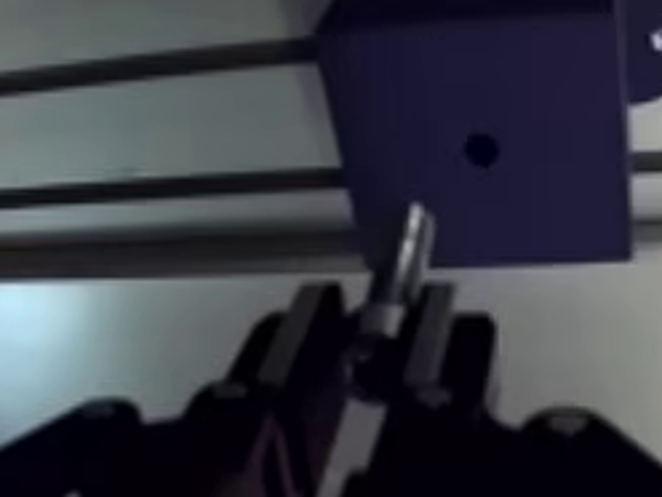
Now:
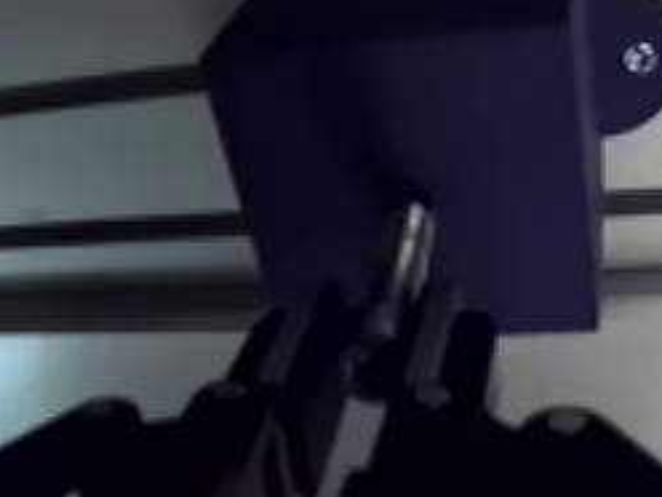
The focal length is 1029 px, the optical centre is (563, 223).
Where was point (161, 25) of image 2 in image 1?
[255, 6]
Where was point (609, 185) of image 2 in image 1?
[636, 147]
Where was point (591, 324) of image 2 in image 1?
[626, 256]
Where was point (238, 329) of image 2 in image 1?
[309, 273]
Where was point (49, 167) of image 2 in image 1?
[140, 129]
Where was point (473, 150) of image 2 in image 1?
[538, 115]
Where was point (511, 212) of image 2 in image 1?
[566, 165]
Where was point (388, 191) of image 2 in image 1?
[466, 147]
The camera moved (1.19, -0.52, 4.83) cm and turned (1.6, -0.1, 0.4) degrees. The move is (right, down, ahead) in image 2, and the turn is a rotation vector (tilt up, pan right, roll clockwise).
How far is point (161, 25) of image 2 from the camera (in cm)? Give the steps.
In image 1: (255, 6)
Lens distortion: too large to triangulate
Estimated depth ≈ 26.3 cm
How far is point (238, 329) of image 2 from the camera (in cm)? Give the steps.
In image 1: (309, 273)
Lens distortion: too large to triangulate
Estimated depth ≈ 31.0 cm
